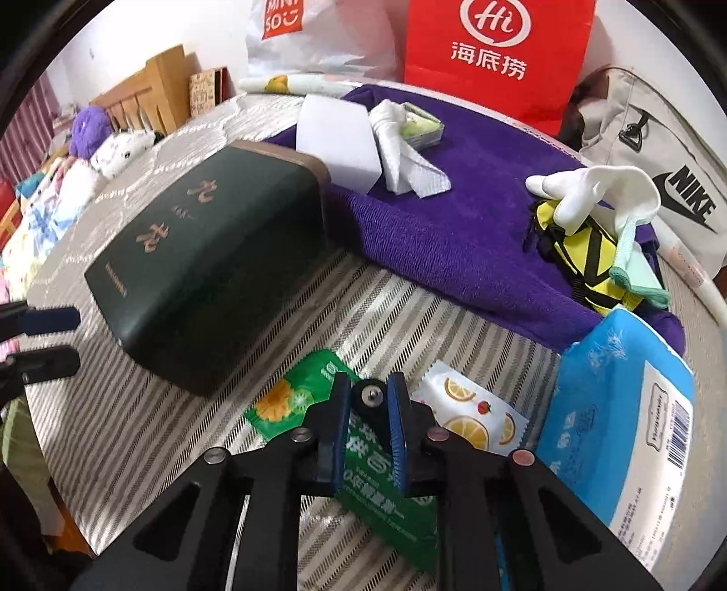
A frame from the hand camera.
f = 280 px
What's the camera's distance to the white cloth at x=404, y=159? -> 180 millimetres
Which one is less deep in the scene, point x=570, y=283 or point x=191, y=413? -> point x=191, y=413
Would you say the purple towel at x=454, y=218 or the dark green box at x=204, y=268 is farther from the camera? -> the purple towel
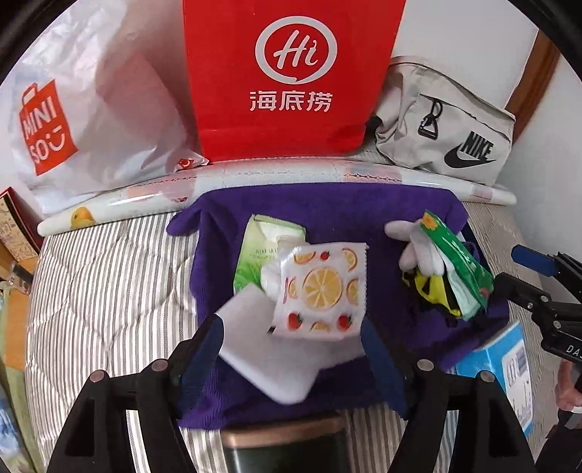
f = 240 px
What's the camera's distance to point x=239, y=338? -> 138 millimetres
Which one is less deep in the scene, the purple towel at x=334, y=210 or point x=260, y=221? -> point x=260, y=221
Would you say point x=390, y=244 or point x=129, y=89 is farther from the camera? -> point x=390, y=244
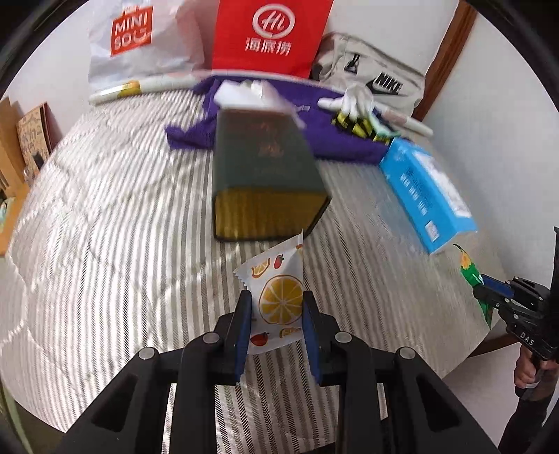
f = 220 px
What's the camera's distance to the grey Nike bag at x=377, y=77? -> 364 millimetres
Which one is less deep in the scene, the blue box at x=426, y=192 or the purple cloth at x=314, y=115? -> the blue box
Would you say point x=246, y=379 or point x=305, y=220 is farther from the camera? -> point x=305, y=220
